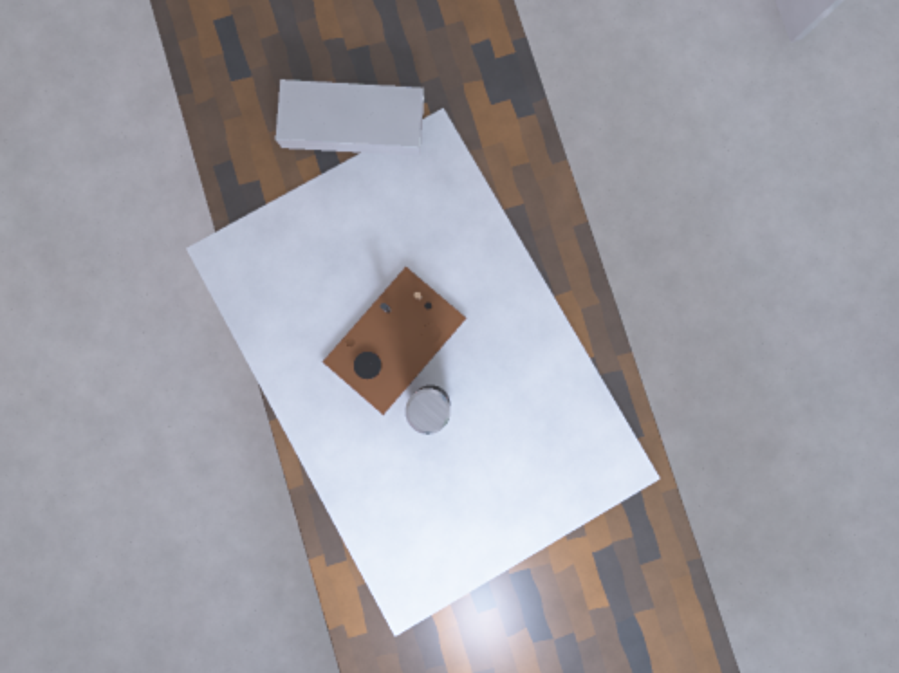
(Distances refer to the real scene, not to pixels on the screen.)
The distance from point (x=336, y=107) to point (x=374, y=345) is 32.8 centimeters.
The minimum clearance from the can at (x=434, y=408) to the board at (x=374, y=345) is 1.3 centimeters.
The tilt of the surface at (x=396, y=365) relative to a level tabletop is 0 deg.
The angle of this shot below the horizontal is 88 deg.
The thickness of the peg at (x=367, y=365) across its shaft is 3.7 centimeters.
